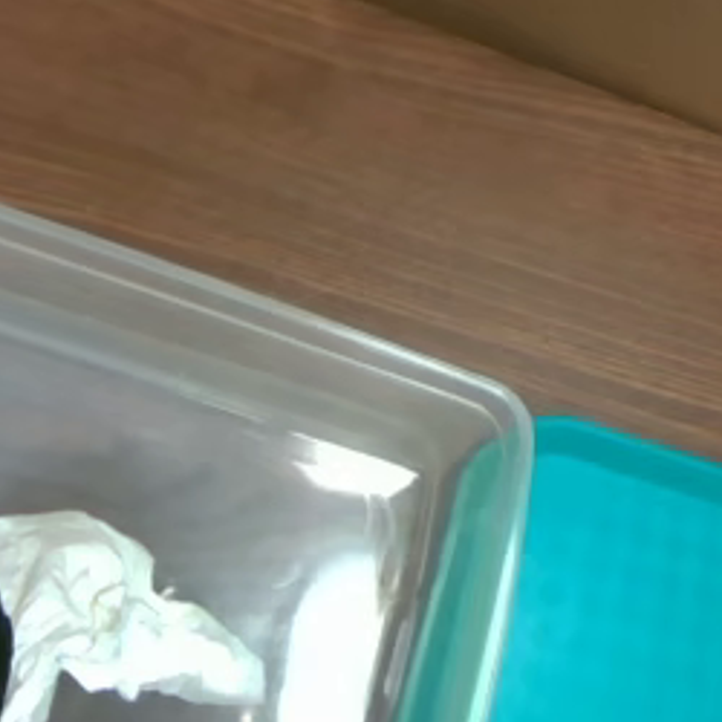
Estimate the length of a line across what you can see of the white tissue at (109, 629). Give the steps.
Actual span ≈ 5.9 cm
Opposite edges: (94, 519), (118, 693)
Span in pixels = √((118 - 94)² + (693 - 519)²) = 176 px
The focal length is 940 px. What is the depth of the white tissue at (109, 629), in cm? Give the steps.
Distance from the camera = focal length · actual span / span in pixels = 940 · 5.9 / 176 = 31.5 cm
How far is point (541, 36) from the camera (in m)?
0.496
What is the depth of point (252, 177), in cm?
44.5
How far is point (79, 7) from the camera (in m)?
0.453
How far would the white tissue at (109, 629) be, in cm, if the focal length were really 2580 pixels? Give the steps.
Distance from the camera = focal length · actual span / span in pixels = 2580 · 5.9 / 176 = 86.5 cm
